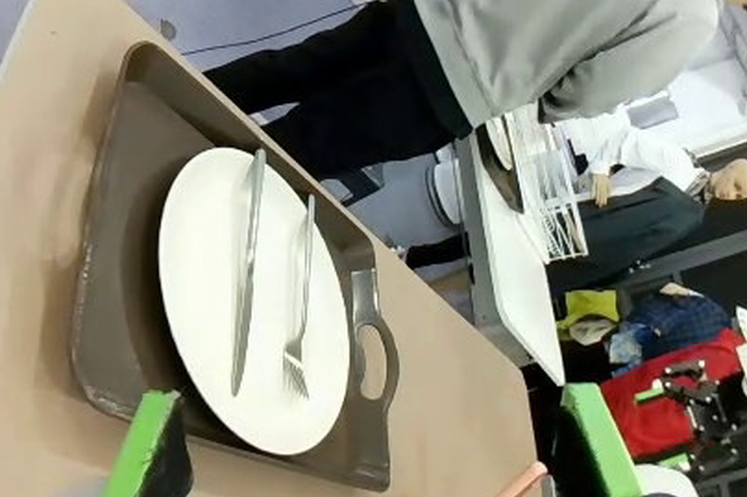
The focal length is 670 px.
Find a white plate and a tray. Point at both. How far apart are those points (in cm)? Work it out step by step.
White plate: pixel (206, 209), depth ≈ 51.2 cm
Tray: pixel (165, 117), depth ≈ 52.3 cm
Gap across the image ≈ 8.4 cm
Depth gap = 52.3 - 51.2 = 1.1 cm
Distance = sqrt(gap across the image^2 + depth gap^2) = sqrt(8.4^2 + 1.1^2) = 8.5 cm
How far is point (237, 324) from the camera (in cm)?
50.8
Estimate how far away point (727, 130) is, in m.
4.120
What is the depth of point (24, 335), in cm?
34.6
